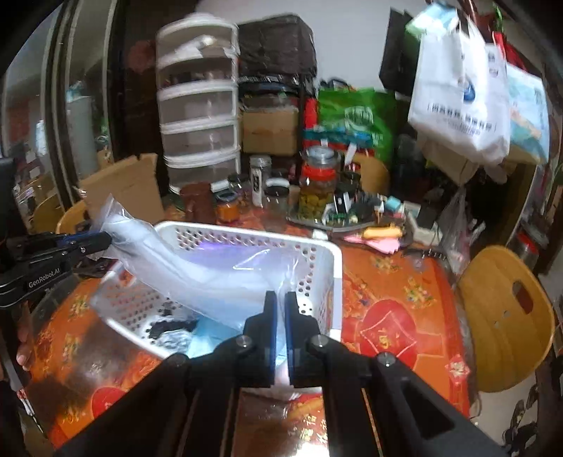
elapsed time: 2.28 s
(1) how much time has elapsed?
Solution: 2.28 s
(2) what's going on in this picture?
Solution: a black gripper reaches toward a white basket with clear plastic in it on a cluttered table, with jars, bags and stacked drawers behind.
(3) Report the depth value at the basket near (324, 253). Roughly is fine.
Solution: 30 cm
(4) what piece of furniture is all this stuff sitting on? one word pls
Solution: table
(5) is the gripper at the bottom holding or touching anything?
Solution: looks like clear plastic
